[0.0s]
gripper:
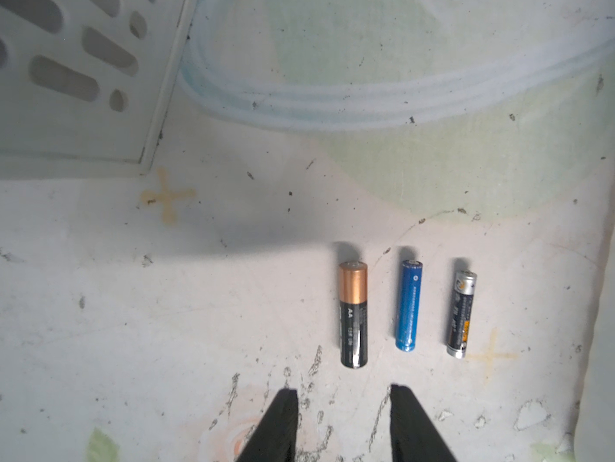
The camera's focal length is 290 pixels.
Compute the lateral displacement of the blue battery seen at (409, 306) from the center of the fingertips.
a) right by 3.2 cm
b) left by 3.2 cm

a) right by 3.2 cm

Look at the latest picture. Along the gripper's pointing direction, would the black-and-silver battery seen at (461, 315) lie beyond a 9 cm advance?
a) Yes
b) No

b) No

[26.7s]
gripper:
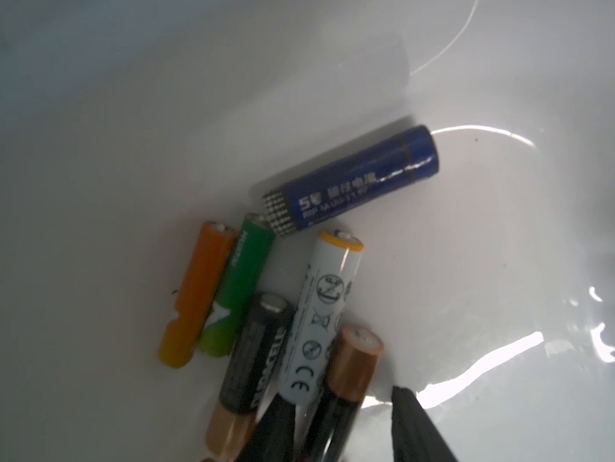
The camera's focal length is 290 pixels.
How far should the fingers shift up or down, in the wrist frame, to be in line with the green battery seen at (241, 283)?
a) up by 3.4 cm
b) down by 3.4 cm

a) up by 3.4 cm

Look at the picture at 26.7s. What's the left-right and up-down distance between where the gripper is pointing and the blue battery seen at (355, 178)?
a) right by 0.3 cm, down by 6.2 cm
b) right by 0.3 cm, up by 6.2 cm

b) right by 0.3 cm, up by 6.2 cm

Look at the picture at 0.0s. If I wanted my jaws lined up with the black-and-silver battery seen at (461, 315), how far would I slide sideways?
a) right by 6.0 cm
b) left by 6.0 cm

a) right by 6.0 cm

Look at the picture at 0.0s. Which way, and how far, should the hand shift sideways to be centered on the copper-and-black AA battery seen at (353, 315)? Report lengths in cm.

Right by 0.4 cm.

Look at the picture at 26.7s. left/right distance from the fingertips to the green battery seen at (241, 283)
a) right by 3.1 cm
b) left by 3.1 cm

b) left by 3.1 cm

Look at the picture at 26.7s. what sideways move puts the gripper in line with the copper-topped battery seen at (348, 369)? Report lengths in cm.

Right by 0.1 cm.

